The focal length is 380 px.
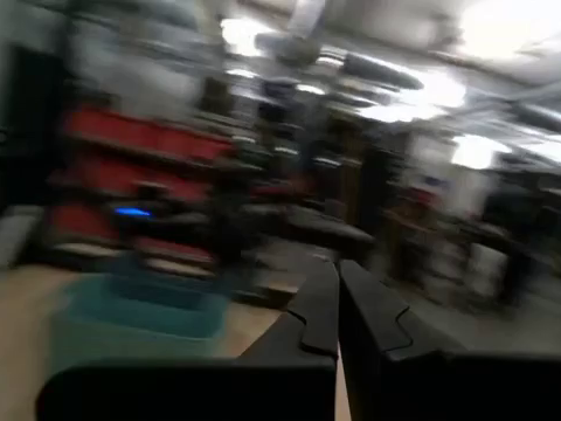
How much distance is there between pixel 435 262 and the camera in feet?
14.189

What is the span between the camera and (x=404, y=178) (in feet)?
14.172

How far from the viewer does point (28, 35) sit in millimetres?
3123

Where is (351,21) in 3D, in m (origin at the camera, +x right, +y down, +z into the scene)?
(0.749, -1.996, 4.013)

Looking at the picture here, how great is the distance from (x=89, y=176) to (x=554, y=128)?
4524 mm

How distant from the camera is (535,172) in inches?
159.44

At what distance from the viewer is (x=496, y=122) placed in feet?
13.642

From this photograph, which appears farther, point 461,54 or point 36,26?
point 461,54

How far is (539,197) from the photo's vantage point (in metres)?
4.038

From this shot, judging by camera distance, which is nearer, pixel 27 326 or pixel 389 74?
pixel 27 326

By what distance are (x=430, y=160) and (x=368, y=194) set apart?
119.9 centimetres

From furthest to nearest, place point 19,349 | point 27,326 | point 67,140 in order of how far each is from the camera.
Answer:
point 67,140
point 27,326
point 19,349

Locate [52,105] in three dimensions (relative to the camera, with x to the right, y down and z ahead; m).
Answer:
(-1.606, -0.735, 2.711)

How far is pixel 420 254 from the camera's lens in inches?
171.53

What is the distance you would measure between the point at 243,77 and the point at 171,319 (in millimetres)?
3870

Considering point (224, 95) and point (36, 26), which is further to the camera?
point (224, 95)

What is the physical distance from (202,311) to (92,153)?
7.023ft

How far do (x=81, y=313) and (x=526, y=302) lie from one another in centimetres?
475.4

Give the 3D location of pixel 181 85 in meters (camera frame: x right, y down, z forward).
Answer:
(-1.025, -1.294, 3.997)

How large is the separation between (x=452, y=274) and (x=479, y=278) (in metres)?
0.288

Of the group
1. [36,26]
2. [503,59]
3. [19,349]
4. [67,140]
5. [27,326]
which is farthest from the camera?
[503,59]

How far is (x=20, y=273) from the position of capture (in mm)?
668

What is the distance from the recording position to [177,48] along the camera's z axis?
3.967 meters
